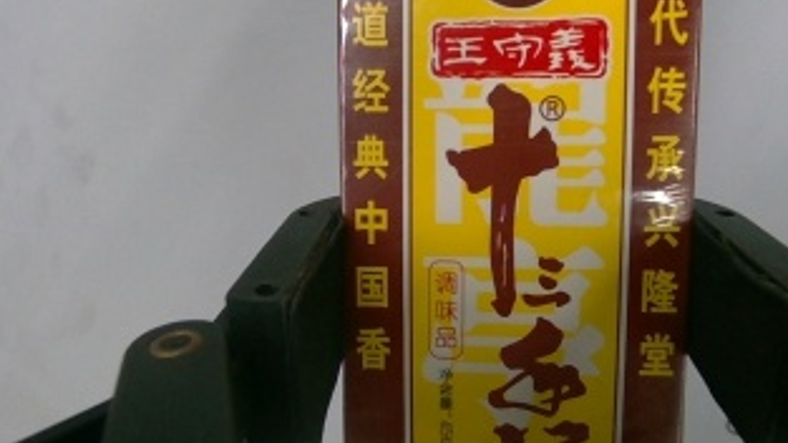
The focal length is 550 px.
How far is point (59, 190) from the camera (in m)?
0.20
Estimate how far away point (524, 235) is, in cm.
8.5
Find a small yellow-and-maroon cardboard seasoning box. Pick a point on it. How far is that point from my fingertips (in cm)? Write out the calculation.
Where the fingertips would meet: at (500, 235), depth ≈ 11.2 cm
Small yellow-and-maroon cardboard seasoning box: at (519, 3), depth ≈ 8.1 cm
Forward = object depth − fingertip depth = 8.1 − 11.2 = -3.1 cm
Right of the fingertips ≈ 0.0 cm
Down from the fingertips ≈ -3.6 cm
Straight-line distance = √(forward² + right² + down²) = √((-3.1)² + 0.0² + (-3.6)²) = 4.8 cm
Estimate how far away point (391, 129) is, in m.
0.09
